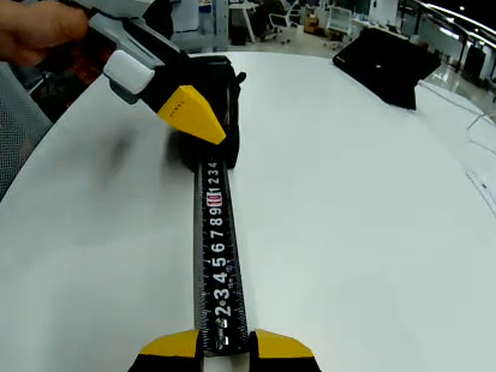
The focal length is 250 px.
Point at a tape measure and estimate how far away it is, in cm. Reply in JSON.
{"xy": [220, 307], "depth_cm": 11.8}
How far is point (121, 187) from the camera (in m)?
0.208
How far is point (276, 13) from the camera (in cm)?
320.4
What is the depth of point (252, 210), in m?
0.190
